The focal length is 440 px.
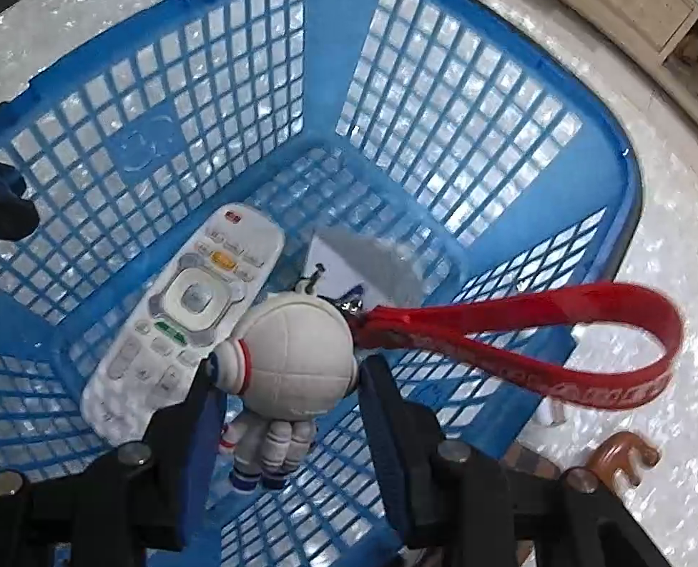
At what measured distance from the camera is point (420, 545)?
0.069 metres

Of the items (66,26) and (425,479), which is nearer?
(425,479)

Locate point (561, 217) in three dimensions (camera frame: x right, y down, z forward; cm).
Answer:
(10.8, -3.2, 20.4)

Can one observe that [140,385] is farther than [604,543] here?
Yes

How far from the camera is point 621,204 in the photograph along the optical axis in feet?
0.493

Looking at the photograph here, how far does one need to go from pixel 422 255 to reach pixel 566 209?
0.105 metres

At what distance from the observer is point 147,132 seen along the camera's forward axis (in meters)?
0.198

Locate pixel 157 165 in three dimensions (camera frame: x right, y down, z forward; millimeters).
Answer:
(-102, -63, 215)

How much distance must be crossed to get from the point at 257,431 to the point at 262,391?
0.054ft

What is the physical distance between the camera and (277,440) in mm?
116

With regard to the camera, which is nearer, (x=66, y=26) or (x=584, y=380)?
(x=584, y=380)

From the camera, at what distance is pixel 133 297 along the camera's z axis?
0.242 metres

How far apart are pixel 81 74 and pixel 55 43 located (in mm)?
270

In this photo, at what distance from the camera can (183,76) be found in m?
0.200

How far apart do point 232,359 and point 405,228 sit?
199 millimetres

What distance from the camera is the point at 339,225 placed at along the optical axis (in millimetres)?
281

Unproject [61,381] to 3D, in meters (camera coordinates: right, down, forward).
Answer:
(-0.166, 0.060, 0.215)

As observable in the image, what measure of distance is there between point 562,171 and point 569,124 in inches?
0.94

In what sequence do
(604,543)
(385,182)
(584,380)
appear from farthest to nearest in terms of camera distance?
(385,182) → (584,380) → (604,543)

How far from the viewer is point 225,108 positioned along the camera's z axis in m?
0.223

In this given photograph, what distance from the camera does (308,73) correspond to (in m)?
0.245

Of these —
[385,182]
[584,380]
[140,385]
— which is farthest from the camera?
[385,182]

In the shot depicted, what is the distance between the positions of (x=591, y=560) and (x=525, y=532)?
1.9 centimetres
